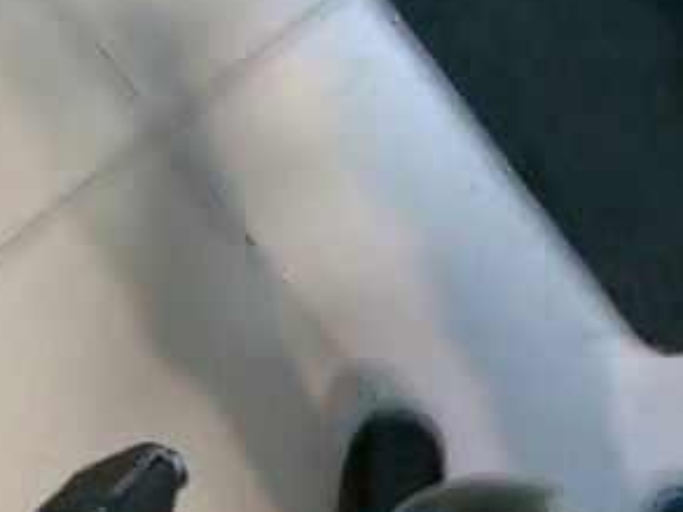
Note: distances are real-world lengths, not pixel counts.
**Question:** How far is it from the spot at (83, 150) over to the spot at (426, 10)? A rough figure will do.
**Answer:** ~256 mm

**Question:** Range to the spot at (122, 499)? A rough figure will do.
**Answer:** ~94 mm

**Question:** Which one's further back, the spot at (132, 459) or the spot at (363, 99)?
**Answer:** The spot at (363, 99)

**Question:** Guess how far the spot at (632, 237) is from the lens. A rough figure will do.
**Answer:** ~671 mm

**Question:** Estimate depth: the spot at (426, 10). A rough figure will do.
**Answer:** ~678 mm

**Question:** At what distance from the camera does the spot at (345, 185) appear? A rough figure will do.
**Answer:** ~671 mm

**Question:** how far away is the spot at (632, 237) from the spot at (132, 459)
A rough figure will do.
**Answer:** ~609 mm

